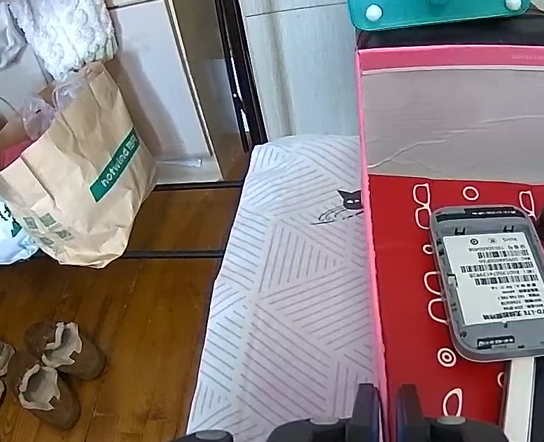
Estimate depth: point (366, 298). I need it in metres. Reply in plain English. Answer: The camera is 0.293 m from point (366, 298).
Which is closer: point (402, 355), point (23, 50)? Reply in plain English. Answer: Point (402, 355) is nearer.
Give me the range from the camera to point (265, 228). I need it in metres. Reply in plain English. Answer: The depth is 0.343 m.
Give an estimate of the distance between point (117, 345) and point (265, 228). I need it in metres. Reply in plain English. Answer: About 0.910 m.
